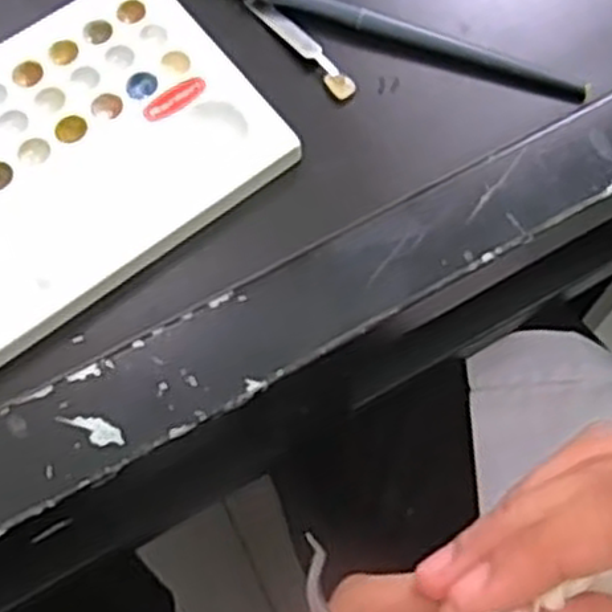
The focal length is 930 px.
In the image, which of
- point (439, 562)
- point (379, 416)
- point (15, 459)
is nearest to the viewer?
point (439, 562)

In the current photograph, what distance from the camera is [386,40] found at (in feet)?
1.060

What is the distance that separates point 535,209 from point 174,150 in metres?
0.120

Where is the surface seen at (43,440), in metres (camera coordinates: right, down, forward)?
(-0.076, 0.038, 0.281)

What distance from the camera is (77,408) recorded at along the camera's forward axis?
28.4 cm

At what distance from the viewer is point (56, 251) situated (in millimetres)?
293

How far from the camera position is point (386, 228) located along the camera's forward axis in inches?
11.89

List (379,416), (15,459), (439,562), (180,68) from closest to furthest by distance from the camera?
(439,562)
(15,459)
(180,68)
(379,416)

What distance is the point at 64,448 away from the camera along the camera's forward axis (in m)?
0.280

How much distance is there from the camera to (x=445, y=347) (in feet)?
1.277

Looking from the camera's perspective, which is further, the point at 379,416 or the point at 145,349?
the point at 379,416

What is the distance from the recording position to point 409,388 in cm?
44.7

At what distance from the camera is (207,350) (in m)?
0.289

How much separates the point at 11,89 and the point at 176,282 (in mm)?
87

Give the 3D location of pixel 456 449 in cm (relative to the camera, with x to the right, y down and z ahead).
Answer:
(6.7, 6.3, 41.3)

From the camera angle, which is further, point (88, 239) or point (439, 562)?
point (88, 239)

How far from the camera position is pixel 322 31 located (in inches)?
12.65

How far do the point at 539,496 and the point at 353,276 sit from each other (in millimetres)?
103

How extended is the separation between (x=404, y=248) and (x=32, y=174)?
4.78 inches

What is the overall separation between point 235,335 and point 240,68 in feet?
0.303

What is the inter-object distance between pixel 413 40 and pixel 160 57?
0.292 ft

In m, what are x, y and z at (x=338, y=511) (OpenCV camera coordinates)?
(0.016, 0.097, 0.453)

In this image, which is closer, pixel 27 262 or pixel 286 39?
pixel 27 262
